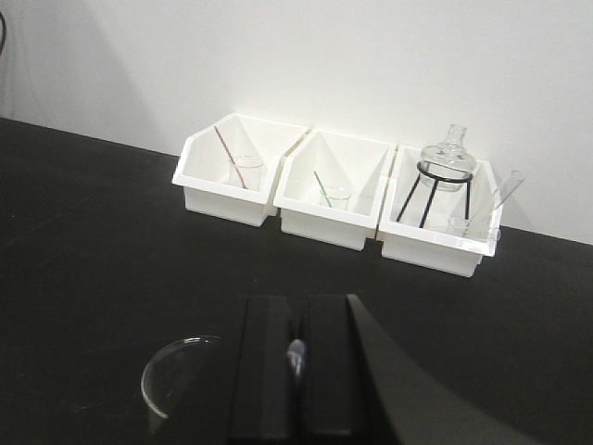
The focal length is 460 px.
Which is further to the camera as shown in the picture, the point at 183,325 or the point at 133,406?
the point at 183,325

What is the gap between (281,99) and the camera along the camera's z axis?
83.9cm

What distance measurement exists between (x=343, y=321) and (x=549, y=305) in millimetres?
613

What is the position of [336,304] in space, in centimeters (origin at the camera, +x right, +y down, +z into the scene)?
(1.0, 2.3, 10.9)

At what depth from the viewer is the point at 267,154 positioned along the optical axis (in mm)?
868

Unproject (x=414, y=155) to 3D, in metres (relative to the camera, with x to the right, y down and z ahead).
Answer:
(0.208, -0.092, 0.796)

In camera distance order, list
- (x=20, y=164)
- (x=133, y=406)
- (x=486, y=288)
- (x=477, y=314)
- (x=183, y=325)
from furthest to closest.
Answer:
(x=20, y=164) > (x=486, y=288) > (x=477, y=314) > (x=183, y=325) > (x=133, y=406)

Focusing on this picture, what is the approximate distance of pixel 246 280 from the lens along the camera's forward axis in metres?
0.583

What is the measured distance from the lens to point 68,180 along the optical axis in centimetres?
78.7

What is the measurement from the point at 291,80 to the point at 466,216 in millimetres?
381

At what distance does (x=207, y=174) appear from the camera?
746mm

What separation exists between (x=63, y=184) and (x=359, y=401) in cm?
79.8

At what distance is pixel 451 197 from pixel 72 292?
519 mm

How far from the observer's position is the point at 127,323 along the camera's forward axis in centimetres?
49.0

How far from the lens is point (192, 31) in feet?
2.732

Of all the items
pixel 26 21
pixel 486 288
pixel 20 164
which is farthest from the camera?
pixel 26 21

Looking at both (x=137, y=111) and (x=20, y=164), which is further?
(x=137, y=111)

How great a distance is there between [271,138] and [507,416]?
0.587 meters

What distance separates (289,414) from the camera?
0.076 metres

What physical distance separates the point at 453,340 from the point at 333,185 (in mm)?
388

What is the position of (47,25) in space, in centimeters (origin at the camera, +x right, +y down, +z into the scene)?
(-48.5, -35.9, 90.4)

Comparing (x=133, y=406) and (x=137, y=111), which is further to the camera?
(x=137, y=111)

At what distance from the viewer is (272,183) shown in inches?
26.53
